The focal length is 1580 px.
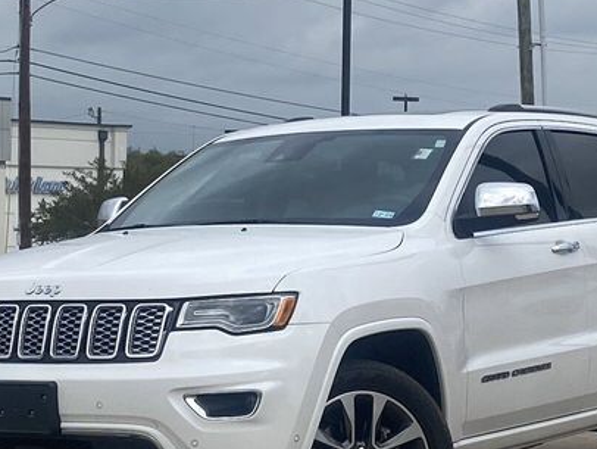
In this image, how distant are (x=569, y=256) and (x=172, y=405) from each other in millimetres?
2497

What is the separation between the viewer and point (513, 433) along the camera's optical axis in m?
6.89

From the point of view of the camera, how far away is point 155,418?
5.54m

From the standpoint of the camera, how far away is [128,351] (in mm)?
5652

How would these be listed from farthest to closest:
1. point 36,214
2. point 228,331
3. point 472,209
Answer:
point 36,214, point 472,209, point 228,331

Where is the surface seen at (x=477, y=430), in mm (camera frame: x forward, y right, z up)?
(6670, 757, -872)

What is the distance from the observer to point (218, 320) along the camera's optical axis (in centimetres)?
562

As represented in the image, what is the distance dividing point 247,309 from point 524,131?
2.42m

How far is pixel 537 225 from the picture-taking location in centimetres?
725

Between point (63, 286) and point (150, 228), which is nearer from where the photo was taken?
point (63, 286)

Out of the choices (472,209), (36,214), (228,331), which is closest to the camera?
(228,331)

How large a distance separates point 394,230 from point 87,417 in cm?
157

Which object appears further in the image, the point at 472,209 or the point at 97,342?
the point at 472,209

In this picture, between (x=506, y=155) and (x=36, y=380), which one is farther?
(x=506, y=155)

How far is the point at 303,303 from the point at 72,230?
49.0 metres

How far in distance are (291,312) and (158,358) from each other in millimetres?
511

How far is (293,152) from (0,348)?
2.00m

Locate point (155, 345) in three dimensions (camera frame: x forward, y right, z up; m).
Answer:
(5.62, -0.51, -0.43)

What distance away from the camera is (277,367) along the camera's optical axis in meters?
5.59

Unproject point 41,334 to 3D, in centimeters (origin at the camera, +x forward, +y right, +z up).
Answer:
(582, -95, -41)

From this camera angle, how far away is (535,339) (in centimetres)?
699

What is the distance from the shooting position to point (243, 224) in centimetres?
689

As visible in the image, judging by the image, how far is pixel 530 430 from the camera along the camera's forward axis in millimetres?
7004
